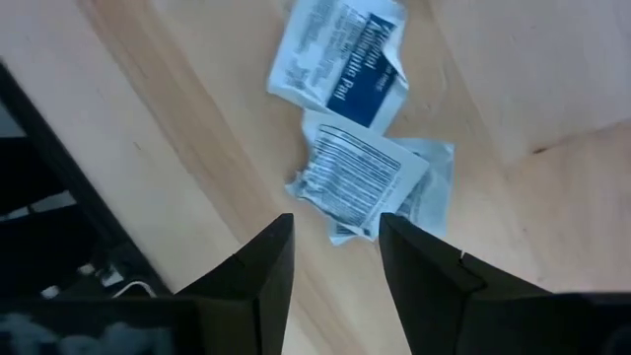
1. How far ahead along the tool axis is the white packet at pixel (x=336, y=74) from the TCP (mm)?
About 26 mm along the axis.
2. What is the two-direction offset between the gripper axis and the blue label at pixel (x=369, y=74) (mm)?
To center the blue label at pixel (x=369, y=74) on the tool axis, the gripper moves 9 mm to the right and 50 mm up.
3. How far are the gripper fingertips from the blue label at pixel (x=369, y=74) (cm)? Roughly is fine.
Estimated at 6 cm.
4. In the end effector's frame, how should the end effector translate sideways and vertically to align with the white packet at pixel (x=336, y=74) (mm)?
You'd move 2 mm to the left and 49 mm up.
